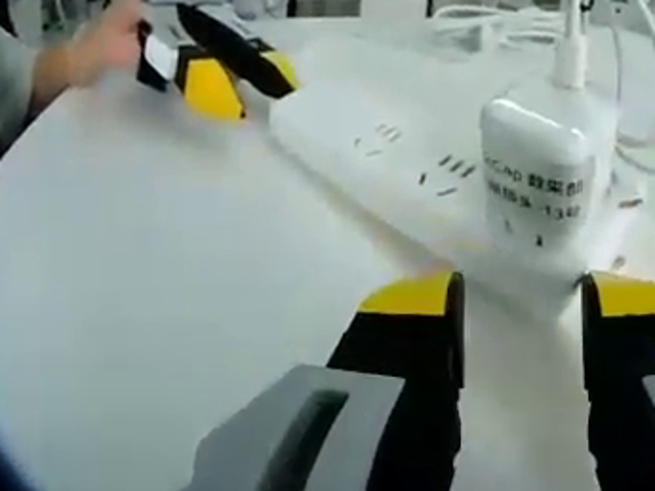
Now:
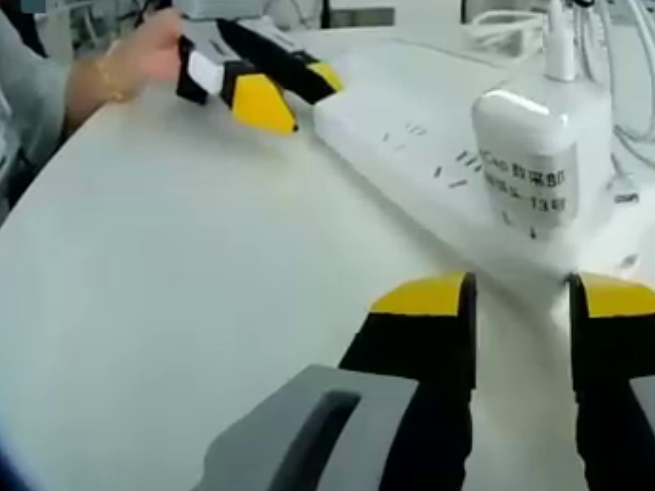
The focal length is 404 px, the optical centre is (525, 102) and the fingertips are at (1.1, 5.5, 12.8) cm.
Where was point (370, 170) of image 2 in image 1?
[338, 173]
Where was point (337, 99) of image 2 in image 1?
[302, 95]
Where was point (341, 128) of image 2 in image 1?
[304, 126]
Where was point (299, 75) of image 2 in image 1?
[253, 63]
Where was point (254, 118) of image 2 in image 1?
[203, 104]
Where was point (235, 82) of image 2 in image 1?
[187, 67]
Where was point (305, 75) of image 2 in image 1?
[258, 63]
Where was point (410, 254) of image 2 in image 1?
[382, 256]
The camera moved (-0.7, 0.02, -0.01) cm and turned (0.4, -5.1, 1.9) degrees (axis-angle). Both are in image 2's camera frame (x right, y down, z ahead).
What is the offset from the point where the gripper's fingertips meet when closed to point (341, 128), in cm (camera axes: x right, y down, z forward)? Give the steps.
Match in image 1: (304, 126)
Lens distortion: too large to triangulate
Depth by eye ≈ 21.5 cm
Right of the camera ≈ -10.5 cm
Down from the camera ≈ 1.5 cm
From the fingertips = (right, down, depth) - fingertips = (-10.5, 1.5, 21.5) - (1.1, 5.5, 12.8) = (-11.6, -4.0, 8.7) cm
If I closed now, would that point be between the fingertips? no
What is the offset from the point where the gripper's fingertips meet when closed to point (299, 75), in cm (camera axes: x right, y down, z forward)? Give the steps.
Match in image 1: (253, 63)
Lens distortion: too large to triangulate
Depth by eye ≈ 25.3 cm
Right of the camera ≈ -15.9 cm
Down from the camera ≈ -1.9 cm
From the fingertips = (right, down, depth) - fingertips = (-15.9, -1.9, 25.3) - (1.1, 5.5, 12.8) = (-17.0, -7.4, 12.5) cm
If I closed now, would that point be between the fingertips? no
